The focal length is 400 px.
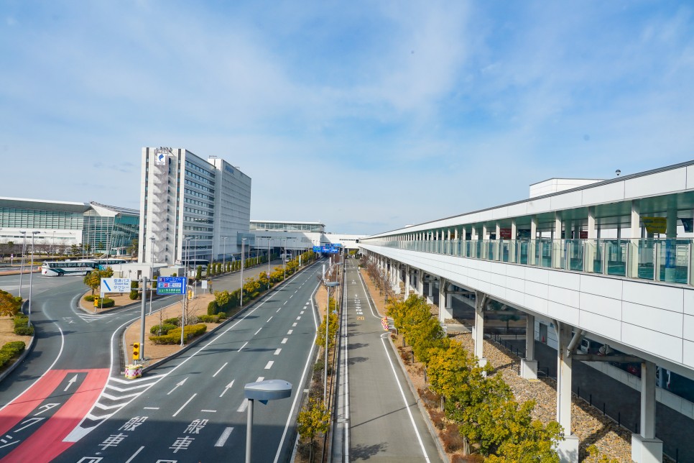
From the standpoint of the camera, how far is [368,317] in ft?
137

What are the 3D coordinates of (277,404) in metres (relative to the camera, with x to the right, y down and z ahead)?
(-3.44, 8.58, 19.73)

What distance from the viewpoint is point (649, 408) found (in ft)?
44.3

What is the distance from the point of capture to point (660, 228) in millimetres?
15234

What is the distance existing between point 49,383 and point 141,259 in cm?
5757

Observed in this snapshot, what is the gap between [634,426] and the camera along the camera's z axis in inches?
650

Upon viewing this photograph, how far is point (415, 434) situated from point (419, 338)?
597 cm

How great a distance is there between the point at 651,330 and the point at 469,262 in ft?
39.8

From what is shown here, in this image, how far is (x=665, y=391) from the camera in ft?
67.1

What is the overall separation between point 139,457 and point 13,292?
152ft

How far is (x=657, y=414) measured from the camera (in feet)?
62.5

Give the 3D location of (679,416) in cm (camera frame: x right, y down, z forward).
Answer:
(1578, 878, 1886)

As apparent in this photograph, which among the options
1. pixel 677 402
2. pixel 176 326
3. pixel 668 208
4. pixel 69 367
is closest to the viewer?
pixel 668 208

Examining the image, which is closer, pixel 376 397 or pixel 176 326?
pixel 376 397

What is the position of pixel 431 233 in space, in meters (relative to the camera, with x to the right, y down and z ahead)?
(7.54, 0.16, 35.47)

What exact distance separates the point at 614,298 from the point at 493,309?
3356cm

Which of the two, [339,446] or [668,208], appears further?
[339,446]

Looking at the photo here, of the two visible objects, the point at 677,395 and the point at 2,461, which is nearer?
the point at 2,461

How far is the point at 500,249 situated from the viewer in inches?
683

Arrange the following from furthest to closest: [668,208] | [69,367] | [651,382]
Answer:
[69,367], [651,382], [668,208]

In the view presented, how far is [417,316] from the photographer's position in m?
26.0

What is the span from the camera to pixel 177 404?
19.1 m

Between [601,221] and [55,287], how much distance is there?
65.1 meters
